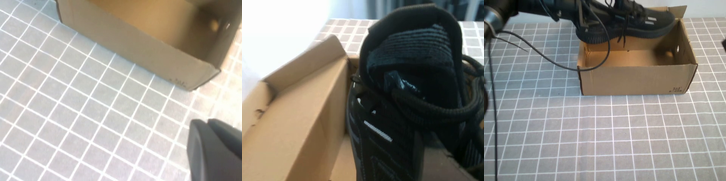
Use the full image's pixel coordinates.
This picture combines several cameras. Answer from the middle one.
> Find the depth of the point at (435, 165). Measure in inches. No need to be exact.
Approximately 3 in
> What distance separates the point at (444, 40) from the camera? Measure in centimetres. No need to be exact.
Approximately 11 cm
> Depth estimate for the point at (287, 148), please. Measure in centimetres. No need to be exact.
Approximately 27 cm
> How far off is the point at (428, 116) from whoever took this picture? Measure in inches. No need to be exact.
Approximately 4 in
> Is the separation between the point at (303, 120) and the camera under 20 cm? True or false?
False
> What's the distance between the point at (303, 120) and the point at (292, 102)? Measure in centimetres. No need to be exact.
Approximately 9 cm
